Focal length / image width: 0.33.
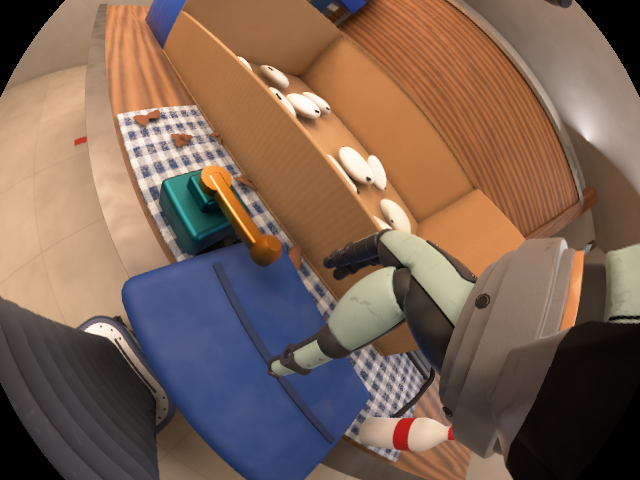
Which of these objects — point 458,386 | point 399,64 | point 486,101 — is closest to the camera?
point 458,386

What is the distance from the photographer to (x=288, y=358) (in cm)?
9.5

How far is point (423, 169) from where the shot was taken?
0.79m

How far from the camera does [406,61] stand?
49.58 inches

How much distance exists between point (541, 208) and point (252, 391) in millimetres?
2352

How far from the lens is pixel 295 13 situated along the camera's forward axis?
435mm

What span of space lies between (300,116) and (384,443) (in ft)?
2.67

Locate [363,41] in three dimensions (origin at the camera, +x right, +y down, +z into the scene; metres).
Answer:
(0.405, -1.848, 1.316)

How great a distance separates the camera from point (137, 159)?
0.661 ft

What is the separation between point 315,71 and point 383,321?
112.1 centimetres

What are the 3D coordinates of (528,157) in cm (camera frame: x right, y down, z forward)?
(178.9, -70.8, 107.1)

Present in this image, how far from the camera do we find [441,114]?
1352mm

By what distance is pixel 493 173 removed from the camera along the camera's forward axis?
4.332 feet

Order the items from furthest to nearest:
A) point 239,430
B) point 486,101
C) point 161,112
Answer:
point 486,101, point 161,112, point 239,430

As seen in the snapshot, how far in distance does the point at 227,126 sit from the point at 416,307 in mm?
376

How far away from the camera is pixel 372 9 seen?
108.4cm

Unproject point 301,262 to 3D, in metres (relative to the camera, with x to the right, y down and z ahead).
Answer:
(-0.029, 0.036, 0.332)

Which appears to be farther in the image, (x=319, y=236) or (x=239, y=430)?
(x=319, y=236)

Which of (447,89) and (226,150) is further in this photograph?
(447,89)

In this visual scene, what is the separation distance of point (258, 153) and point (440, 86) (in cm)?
185.8

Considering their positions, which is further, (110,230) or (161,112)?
(161,112)

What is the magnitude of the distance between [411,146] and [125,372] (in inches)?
48.56

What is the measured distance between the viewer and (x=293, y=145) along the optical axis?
0.26 m
